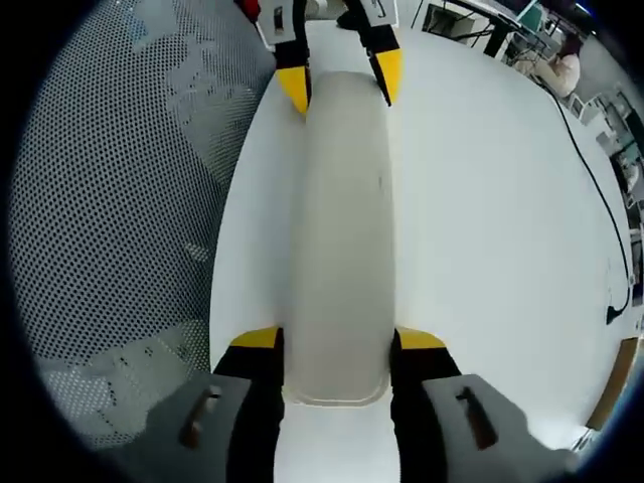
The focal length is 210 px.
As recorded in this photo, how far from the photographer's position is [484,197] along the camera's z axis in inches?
5.66

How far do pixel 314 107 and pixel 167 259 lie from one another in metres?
0.157

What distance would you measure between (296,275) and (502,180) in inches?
7.81

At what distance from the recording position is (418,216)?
0.140m

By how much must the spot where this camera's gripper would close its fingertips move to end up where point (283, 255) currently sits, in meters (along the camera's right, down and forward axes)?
(-0.043, -0.043, 0.009)

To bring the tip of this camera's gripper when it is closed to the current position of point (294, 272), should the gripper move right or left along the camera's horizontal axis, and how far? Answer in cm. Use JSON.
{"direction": "left", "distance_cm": 3.0}

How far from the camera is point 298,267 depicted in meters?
0.102

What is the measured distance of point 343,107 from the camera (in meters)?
0.125

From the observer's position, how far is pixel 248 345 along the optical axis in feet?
0.267

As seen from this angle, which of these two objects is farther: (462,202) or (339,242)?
(462,202)

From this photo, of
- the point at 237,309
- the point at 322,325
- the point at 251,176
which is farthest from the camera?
the point at 251,176

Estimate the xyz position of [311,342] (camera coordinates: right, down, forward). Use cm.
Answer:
(-1.0, 5.1, 9.3)

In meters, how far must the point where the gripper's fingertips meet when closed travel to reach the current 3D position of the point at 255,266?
0.072

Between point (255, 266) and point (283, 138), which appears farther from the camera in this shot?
point (283, 138)

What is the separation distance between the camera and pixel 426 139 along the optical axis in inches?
6.23

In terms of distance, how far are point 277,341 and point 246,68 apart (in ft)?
0.842

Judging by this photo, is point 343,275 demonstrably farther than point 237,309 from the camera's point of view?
No

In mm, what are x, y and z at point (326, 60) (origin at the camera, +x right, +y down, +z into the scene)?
(-6, -214, 194)

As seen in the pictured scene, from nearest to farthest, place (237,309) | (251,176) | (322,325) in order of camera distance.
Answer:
(322,325), (237,309), (251,176)

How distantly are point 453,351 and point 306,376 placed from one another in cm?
10.2

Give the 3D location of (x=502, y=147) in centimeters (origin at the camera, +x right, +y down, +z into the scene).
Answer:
(18.5, -9.7, 15.9)

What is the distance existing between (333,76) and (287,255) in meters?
0.143

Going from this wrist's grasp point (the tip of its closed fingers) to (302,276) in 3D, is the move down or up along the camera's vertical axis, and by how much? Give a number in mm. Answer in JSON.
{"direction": "up", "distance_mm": 36}

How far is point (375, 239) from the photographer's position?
0.103 m

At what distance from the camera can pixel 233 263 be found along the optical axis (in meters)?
0.135

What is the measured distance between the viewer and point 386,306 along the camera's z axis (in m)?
0.096

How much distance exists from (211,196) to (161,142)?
0.067 metres
